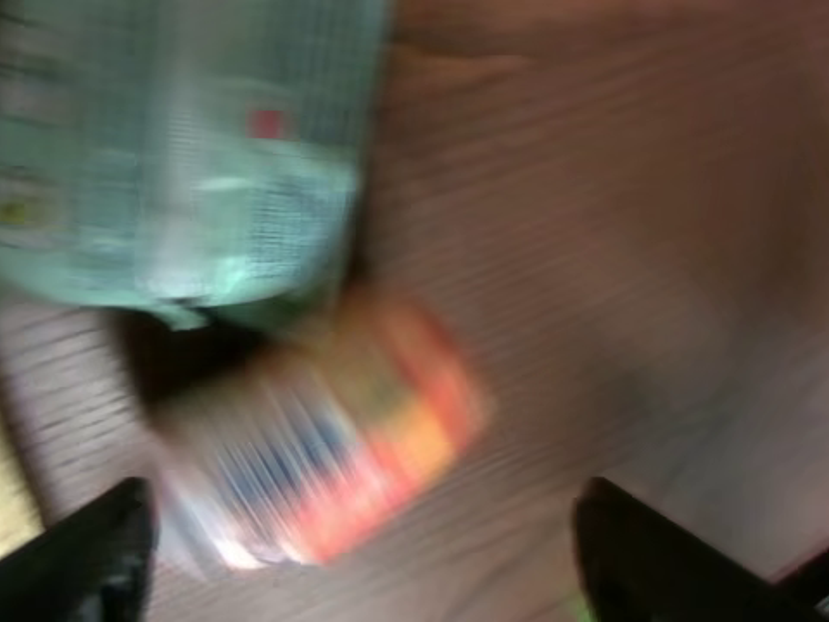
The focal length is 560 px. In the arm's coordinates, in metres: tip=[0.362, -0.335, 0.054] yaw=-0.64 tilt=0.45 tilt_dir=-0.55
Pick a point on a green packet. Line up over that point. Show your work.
Green packet: at (170, 113)
Spot straight below the gripper: (299, 426)
Error right in the image ≈ -0.019 m
Error up in the image ≈ 0.062 m
Image right, in the arm's axes = (cos(yaw), sin(yaw)) = (cos(-0.64), sin(-0.64)) = (0.802, -0.597)
Image up, in the arm's axes = (-sin(yaw), cos(yaw)) = (0.597, 0.802)
Move = error right × image right + error up × image up = -0.019 × (0.802, -0.597) + 0.062 × (0.597, 0.802) = (0.022, 0.061) m
Target = tip + move = (0.362, -0.335) + (0.022, 0.061) = (0.384, -0.274) m
Length of the move = √(0.022² + 0.061²) = 0.065 m
Lined up to begin with (within 0.02 m)? 0.065 ≥ 0.02, so no
